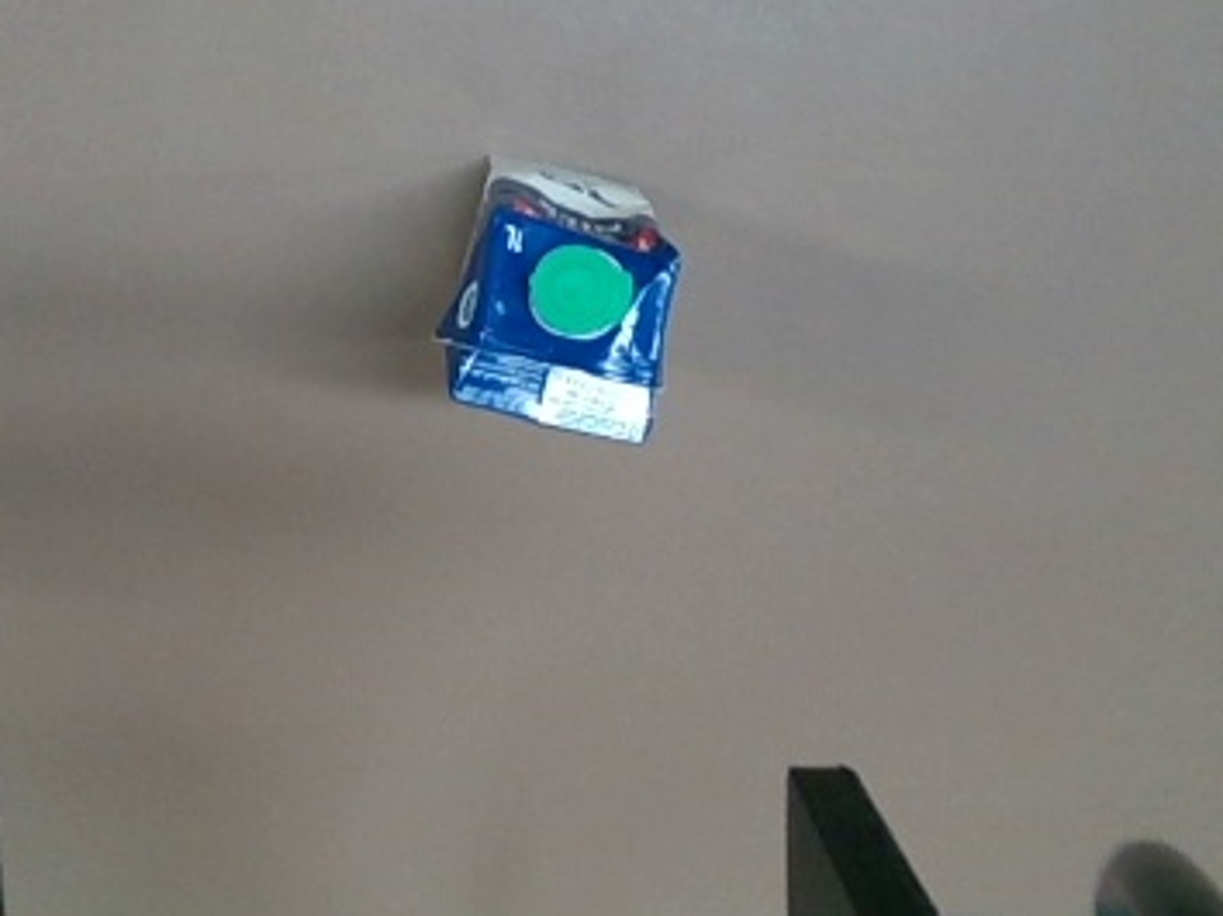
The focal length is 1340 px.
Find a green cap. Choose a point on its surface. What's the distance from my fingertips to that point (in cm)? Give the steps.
Where the fingertips would meet: at (393, 793), depth ≈ 16.4 cm
Green cap: at (578, 285), depth ≈ 46.7 cm
Forward = object depth − fingertip depth = 46.7 − 16.4 = 30.3 cm
Right of the fingertips ≈ 4.4 cm
Down from the fingertips ≈ -6.7 cm
Straight-line distance = √(forward² + right² + down²) = √(30.3² + 4.4² + (-6.7)²) = 31.3 cm
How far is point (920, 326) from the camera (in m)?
0.678
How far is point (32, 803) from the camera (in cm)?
70.9
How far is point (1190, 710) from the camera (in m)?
0.718
